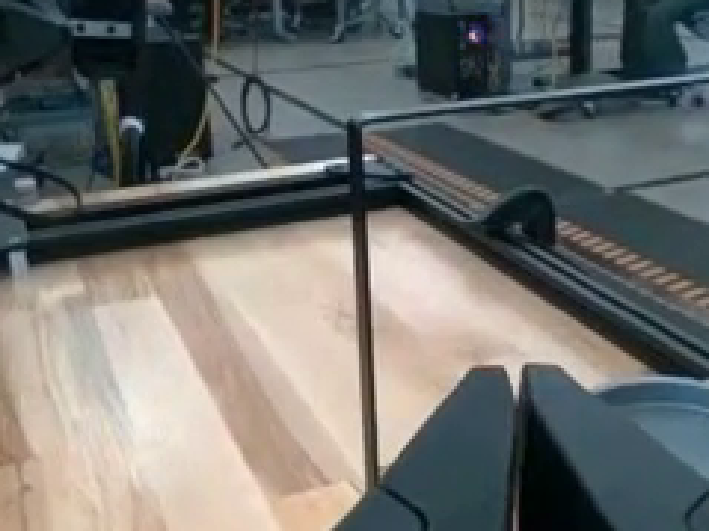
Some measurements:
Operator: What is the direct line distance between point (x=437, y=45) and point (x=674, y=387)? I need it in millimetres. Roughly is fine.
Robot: 4622 mm
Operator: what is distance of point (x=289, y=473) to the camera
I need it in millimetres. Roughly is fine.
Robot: 441 mm
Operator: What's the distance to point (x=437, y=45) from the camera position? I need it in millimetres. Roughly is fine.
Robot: 4760 mm
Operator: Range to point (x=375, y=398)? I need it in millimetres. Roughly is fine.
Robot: 510 mm
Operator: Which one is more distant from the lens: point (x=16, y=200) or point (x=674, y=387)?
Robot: point (x=16, y=200)
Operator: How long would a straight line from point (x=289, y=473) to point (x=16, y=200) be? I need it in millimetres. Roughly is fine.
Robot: 492 mm
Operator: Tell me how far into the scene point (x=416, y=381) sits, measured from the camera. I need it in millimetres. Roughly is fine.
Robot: 531 mm
